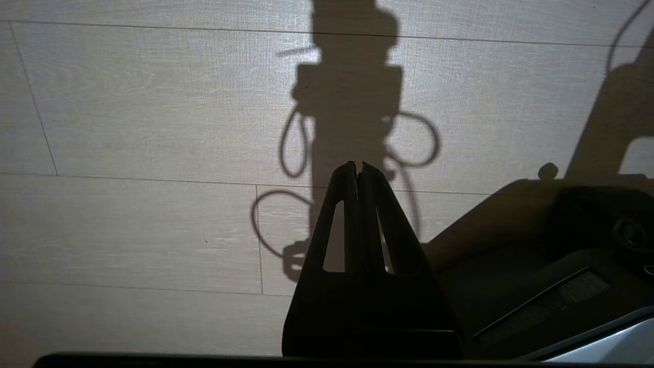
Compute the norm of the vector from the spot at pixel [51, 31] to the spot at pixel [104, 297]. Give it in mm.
~418 mm
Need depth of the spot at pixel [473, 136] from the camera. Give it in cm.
43.5 cm or so.
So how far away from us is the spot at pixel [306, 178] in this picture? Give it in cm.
I'd say 46.4 cm.
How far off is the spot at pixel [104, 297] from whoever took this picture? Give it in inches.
About 22.4 in.
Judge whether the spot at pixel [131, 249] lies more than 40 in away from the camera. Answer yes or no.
No.
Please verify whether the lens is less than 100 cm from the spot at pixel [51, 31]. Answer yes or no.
Yes.
